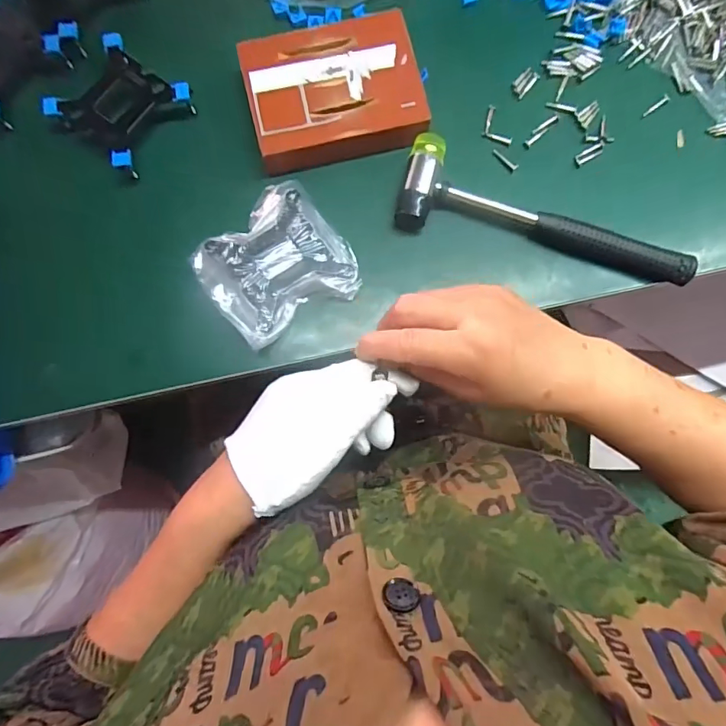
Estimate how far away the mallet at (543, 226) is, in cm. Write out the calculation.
Edge pixels: (403, 178), (697, 264)
True span ~ 24.6 cm
Apparent span = sqrt((697 - 403)**2 + (264 - 178)**2) = 306 px
Focal length ~ 460 px
Depth = focal length * true span / apparent span = 460 * 24.6 / 306 = 37.0 cm
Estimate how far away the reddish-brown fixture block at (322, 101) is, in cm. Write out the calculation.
Edge pixels: (250, 110), (420, 72)
True span ~ 14.3 cm
Apparent span = sqrt((420 - 250)**2 + (110 - 72)**2) = 174 px
Depth = focal length * true span / apparent span = 460 * 14.3 / 174 = 37.8 cm
